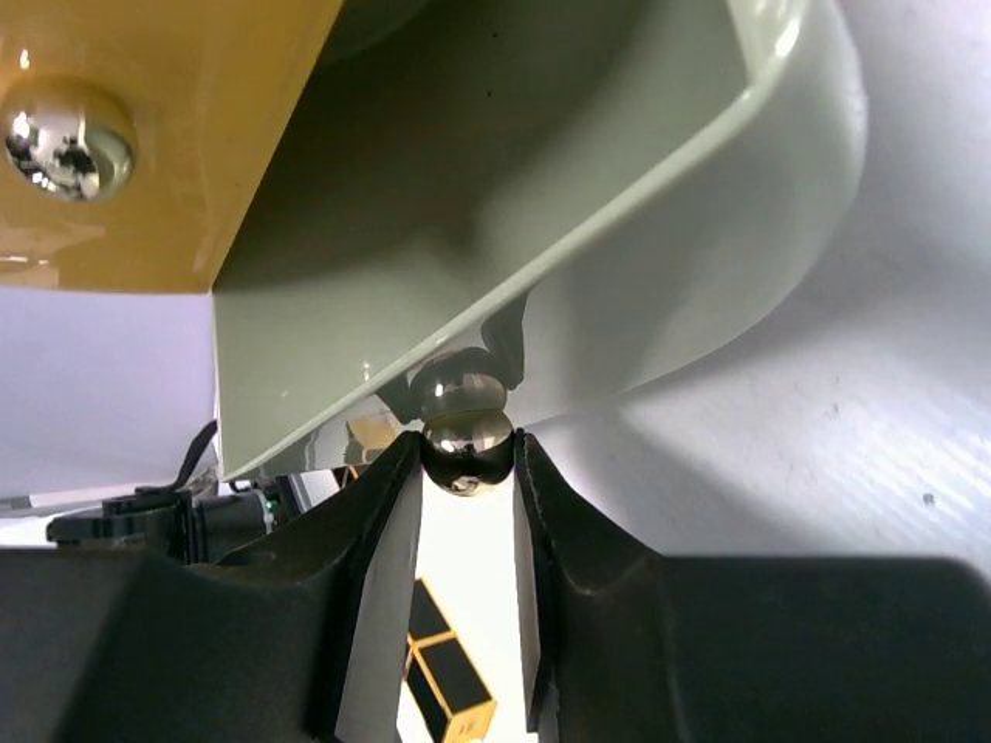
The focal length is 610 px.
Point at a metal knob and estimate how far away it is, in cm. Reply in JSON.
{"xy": [67, 135], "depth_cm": 10.9}
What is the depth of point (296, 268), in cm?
22.6
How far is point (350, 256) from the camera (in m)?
0.224
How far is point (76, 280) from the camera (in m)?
0.193
